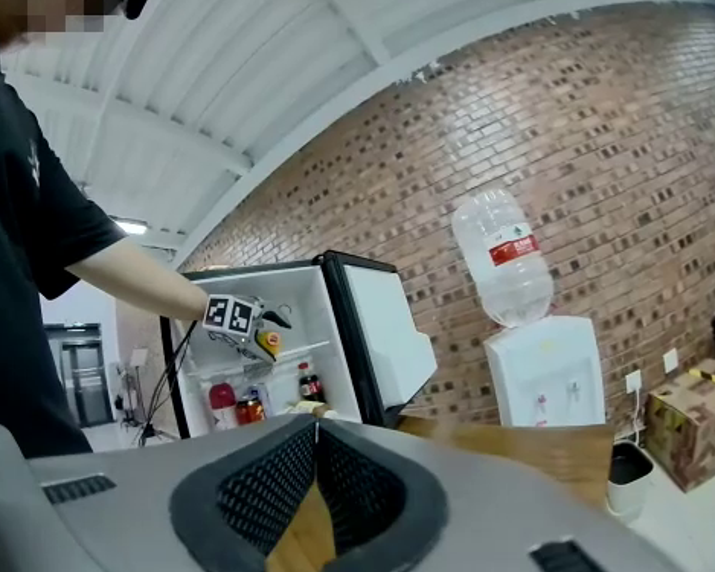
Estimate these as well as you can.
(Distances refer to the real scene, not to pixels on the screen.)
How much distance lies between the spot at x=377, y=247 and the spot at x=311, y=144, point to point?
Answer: 102.5 cm
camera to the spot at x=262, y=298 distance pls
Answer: 62.2 cm
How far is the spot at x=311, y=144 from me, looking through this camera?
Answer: 161.2 cm
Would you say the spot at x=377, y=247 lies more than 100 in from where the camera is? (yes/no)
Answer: No
